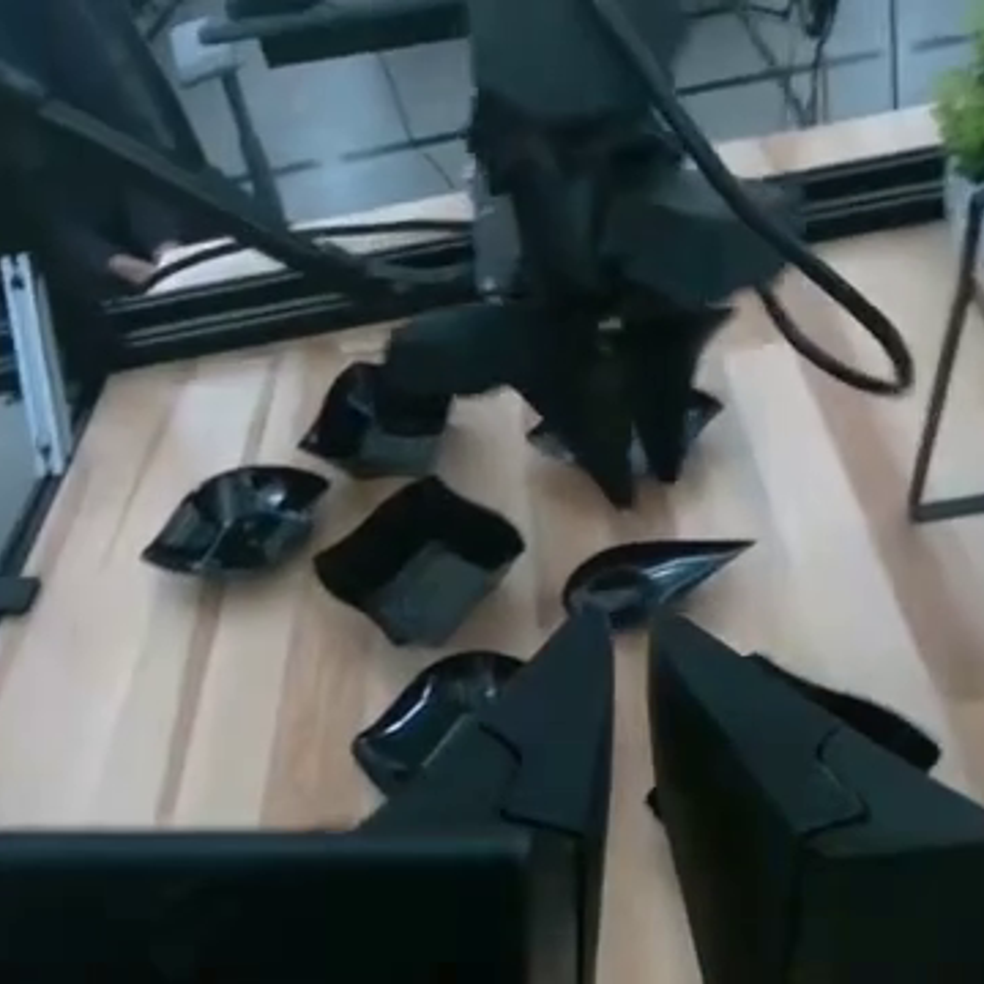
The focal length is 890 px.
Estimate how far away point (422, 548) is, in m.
0.48
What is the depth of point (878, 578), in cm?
43.6
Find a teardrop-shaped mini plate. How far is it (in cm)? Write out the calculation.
Pixel: (632, 578)
Endpoints: (639, 542), (674, 604)
Size in pixels = √((674 - 639)² + (604 - 542)²) = 71 px
Physical size ≈ 3.6 cm
Depth = focal length · physical size / size in pixels = 890 · 3.6 / 71 = 45.1 cm
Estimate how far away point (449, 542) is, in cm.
47.7
